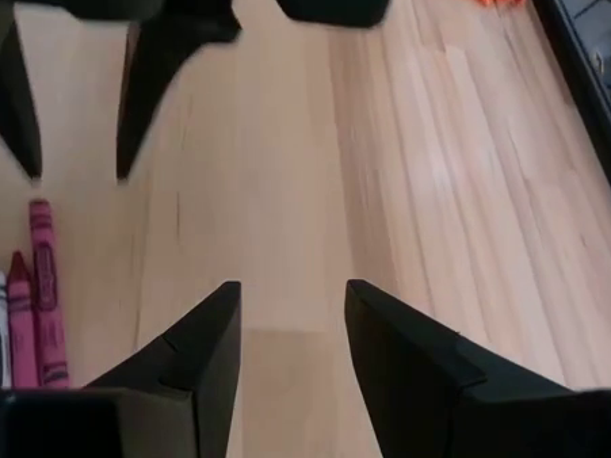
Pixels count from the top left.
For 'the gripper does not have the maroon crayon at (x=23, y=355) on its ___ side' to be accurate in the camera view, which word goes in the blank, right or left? Right
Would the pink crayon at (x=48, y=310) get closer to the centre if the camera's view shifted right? No
